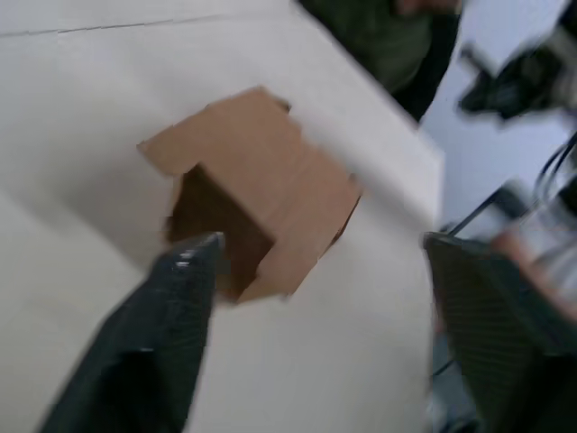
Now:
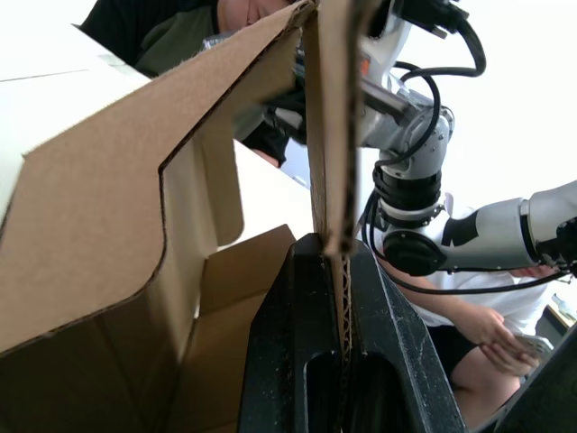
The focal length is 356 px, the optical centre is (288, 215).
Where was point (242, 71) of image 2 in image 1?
moved
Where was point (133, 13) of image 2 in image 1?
out of view
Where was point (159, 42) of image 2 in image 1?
out of view
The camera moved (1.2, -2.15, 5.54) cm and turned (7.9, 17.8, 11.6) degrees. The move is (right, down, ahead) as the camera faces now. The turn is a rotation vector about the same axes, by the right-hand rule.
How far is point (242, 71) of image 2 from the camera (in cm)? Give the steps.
In image 1: it moved, so can't triangulate
Depth by eye ≈ 6.1 cm
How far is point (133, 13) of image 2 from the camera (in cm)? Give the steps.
In image 1: out of view, so can't triangulate
Depth by eye ≈ 81.7 cm
